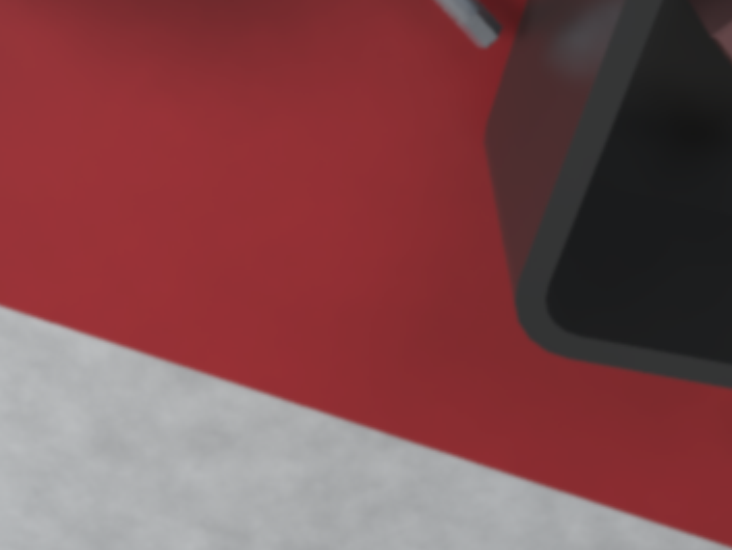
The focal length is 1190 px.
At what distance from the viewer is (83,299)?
0.406 m

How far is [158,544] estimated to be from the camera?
4.754ft

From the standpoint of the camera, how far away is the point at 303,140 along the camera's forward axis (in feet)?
1.228

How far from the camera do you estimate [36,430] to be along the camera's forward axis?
134.5cm

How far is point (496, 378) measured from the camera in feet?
1.401

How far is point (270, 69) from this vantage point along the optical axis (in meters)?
0.361

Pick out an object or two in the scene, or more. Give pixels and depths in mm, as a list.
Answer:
- bin [697,160]: 377 mm

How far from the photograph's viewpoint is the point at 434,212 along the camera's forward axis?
15.33 inches
